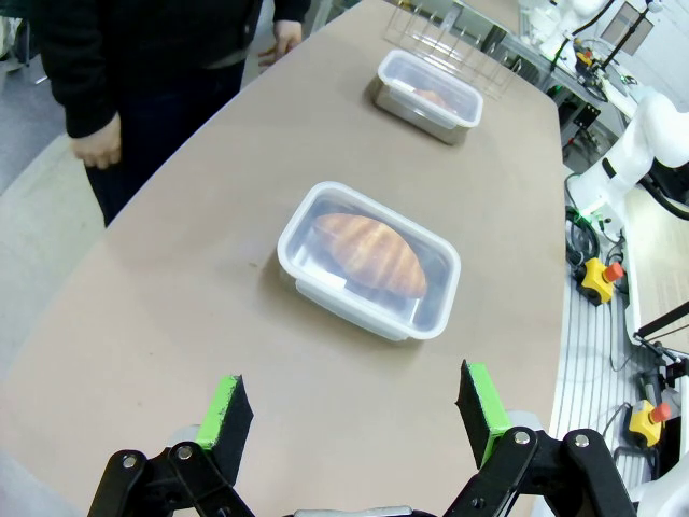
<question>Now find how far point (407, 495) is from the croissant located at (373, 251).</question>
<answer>26.4 centimetres</answer>
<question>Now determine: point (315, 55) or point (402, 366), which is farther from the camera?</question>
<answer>point (315, 55)</answer>
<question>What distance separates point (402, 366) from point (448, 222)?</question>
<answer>23.3 centimetres</answer>
